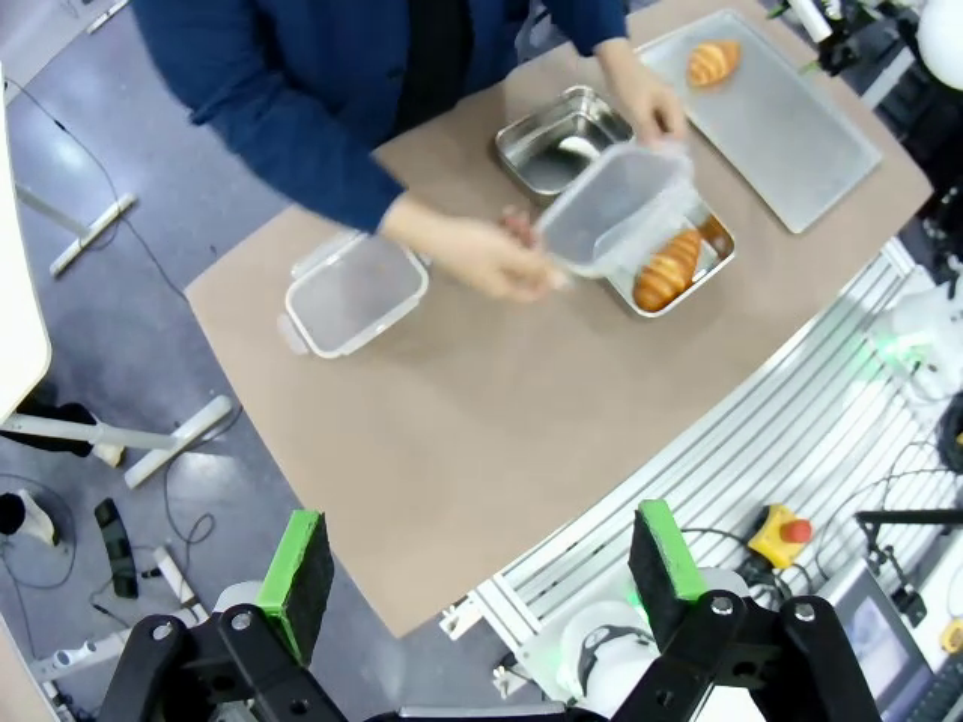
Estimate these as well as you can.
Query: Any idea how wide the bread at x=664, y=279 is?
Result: ~6.2 cm
